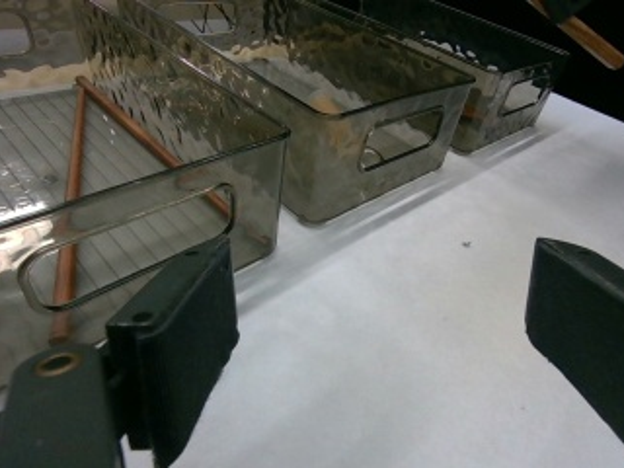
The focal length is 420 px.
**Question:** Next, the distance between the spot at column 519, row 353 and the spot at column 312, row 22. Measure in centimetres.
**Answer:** about 35.6 centimetres

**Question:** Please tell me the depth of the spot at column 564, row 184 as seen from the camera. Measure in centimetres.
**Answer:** about 35.5 centimetres

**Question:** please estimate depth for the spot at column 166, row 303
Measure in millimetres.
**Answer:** about 73 millimetres

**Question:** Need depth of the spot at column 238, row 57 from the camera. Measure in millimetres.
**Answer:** about 465 millimetres

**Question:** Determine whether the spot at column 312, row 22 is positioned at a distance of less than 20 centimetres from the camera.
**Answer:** no

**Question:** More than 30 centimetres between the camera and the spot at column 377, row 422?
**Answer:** no

